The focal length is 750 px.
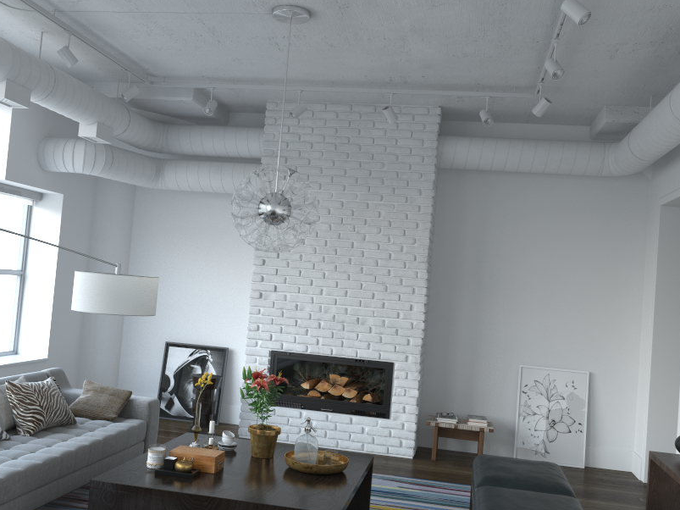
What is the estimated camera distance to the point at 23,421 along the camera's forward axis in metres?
4.71

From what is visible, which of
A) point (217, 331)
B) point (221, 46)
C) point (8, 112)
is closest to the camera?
point (221, 46)

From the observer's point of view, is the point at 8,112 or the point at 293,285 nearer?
the point at 8,112

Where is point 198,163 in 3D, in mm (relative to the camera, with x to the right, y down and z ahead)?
(-1409, -906, 7443)

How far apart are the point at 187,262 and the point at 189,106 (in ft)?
5.51

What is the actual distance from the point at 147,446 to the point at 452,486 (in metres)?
2.36

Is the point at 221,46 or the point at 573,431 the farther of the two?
the point at 573,431

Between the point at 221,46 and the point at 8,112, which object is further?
the point at 8,112

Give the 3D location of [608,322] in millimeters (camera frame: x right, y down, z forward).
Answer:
(2532, 635, 7140)

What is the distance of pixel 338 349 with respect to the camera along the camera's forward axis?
274 inches

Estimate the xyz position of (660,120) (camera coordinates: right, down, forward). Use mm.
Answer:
(2162, -905, 5091)

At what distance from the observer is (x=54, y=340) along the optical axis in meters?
7.22

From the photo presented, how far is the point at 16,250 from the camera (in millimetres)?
39271

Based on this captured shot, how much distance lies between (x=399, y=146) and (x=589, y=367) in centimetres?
275

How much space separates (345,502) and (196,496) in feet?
2.48

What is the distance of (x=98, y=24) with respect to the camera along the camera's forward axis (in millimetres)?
5328

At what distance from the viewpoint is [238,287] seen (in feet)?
25.5

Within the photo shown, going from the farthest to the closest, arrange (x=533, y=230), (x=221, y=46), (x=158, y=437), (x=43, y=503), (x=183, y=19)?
(x=533, y=230)
(x=158, y=437)
(x=221, y=46)
(x=183, y=19)
(x=43, y=503)

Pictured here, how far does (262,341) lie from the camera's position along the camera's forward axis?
708 centimetres

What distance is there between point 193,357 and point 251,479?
376 centimetres

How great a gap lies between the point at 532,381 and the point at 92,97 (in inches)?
186

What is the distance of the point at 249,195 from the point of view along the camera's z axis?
4.57 metres

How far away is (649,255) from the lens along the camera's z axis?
7005mm
